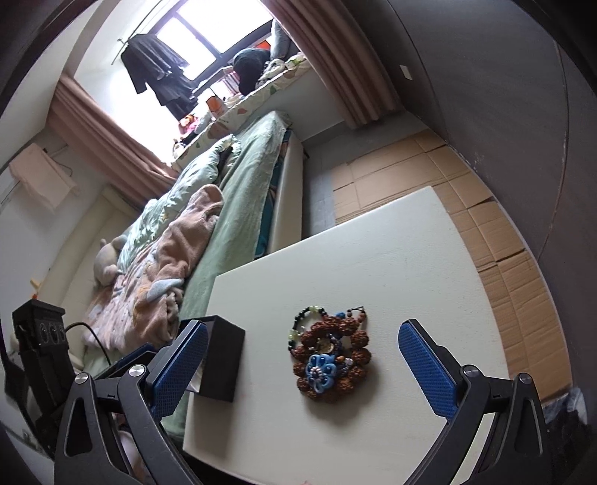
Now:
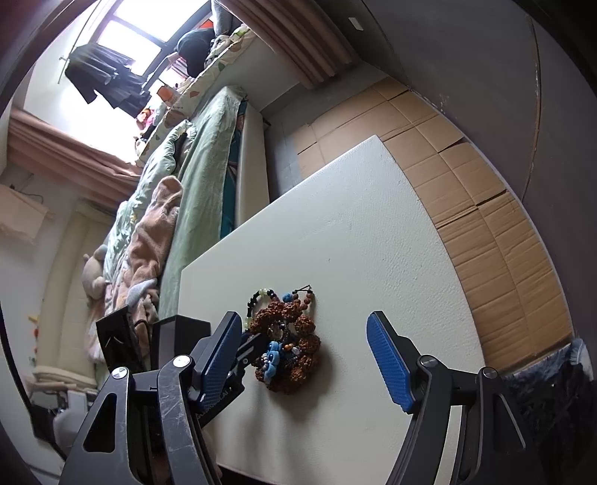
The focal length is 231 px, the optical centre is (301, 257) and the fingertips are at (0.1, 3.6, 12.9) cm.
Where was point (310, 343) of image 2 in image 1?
[365, 355]
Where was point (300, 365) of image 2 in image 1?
[350, 375]
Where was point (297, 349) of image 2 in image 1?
[351, 360]
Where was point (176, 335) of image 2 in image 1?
[212, 336]
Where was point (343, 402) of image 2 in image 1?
[386, 413]
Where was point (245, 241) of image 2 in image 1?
[297, 259]
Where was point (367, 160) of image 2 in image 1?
[422, 206]
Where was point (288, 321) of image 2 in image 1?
[345, 334]
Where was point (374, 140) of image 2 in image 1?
[429, 189]
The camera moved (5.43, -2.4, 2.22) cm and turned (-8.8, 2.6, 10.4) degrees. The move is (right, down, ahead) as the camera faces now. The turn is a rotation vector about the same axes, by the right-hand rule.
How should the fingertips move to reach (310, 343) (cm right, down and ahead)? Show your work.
Match in image 1: (365, 355)
Lens distortion: too large to triangulate
Depth ≈ 18.5 cm
Right of the camera ≈ 0.8 cm
Down from the camera ≈ 7.3 cm
Offset = (right, down, depth) - fingertips = (0.8, 7.3, 18.5) - (0.1, 3.6, 12.9) = (0.7, 3.7, 5.6) cm
If I closed now, would that point be between the fingertips? no
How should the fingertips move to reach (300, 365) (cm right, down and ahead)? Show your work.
Match in image 1: (350, 375)
Lens distortion: too large to triangulate
Depth ≈ 18.5 cm
Right of the camera ≈ -0.1 cm
Down from the camera ≈ 9.4 cm
Offset = (right, down, depth) - fingertips = (-0.1, 9.4, 18.5) - (0.1, 3.6, 12.9) = (-0.2, 5.8, 5.6) cm
If I closed now, would that point be between the fingertips? no
